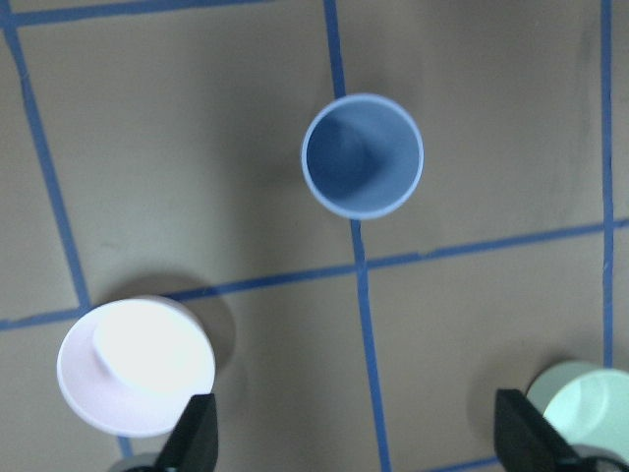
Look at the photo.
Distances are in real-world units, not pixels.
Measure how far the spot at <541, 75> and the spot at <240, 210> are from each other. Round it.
0.29 m
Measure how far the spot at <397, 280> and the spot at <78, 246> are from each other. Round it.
0.28 m
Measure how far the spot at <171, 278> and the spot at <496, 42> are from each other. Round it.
0.34 m
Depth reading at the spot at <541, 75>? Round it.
0.40 m
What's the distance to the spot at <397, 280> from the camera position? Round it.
0.42 m
